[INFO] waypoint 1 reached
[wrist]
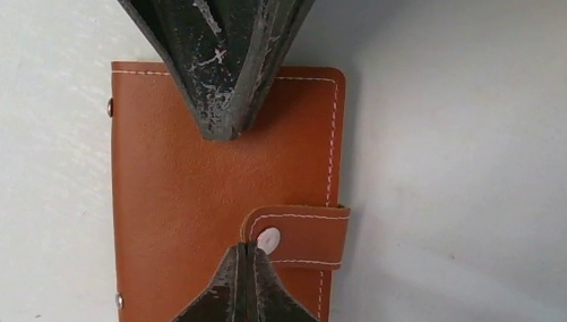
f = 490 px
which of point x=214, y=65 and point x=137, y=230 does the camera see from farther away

Point x=137, y=230.

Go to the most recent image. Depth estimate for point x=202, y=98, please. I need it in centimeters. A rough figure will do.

14 cm.

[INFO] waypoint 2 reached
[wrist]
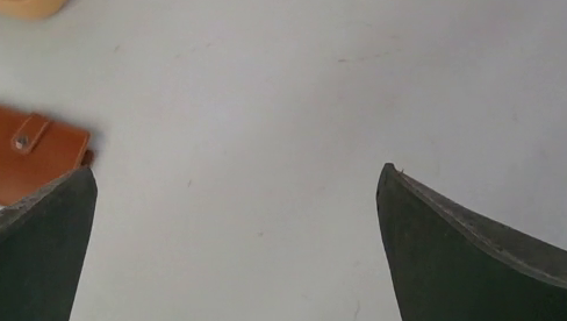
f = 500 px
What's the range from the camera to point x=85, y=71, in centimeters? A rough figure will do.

44 cm.

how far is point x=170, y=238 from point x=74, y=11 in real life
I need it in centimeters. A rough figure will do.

23 cm.

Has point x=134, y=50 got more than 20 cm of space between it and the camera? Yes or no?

Yes.

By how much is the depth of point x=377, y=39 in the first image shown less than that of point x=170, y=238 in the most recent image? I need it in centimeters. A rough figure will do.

26 cm.

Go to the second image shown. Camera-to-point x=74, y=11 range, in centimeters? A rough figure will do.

45 cm.

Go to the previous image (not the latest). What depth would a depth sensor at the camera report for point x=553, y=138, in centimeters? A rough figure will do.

16 cm.

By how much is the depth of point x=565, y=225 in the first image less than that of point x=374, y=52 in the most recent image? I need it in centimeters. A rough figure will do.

33 cm.

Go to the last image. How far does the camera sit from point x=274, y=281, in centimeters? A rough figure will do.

43 cm.

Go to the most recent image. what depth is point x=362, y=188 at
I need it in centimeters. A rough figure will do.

46 cm.

